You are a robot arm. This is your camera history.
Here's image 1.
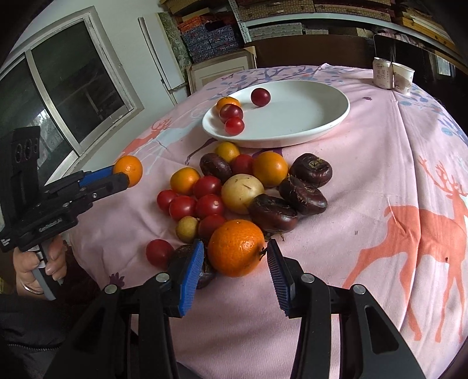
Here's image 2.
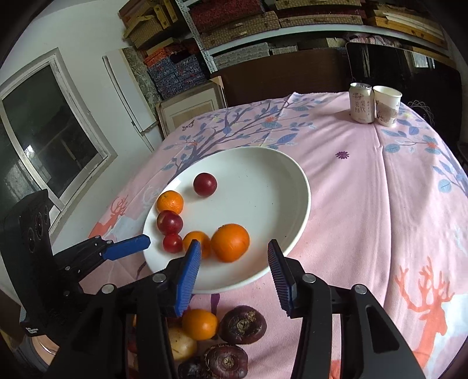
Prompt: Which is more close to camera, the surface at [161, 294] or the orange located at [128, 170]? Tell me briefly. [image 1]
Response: The surface at [161, 294] is closest.

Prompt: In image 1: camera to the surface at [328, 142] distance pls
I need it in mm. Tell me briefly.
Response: 216 millimetres.

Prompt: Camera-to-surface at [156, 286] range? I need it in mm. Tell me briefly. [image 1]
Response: 70 millimetres.

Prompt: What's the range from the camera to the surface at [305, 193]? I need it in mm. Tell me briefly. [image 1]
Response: About 141 millimetres from the camera.

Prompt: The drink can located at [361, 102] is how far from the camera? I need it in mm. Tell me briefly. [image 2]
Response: Depth: 284 millimetres.

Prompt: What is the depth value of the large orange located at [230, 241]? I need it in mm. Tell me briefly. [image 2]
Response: Around 184 millimetres.

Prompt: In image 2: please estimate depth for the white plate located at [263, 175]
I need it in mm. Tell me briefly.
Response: Close to 289 millimetres.

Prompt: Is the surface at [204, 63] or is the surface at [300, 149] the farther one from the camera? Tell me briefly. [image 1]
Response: The surface at [204, 63] is deeper.

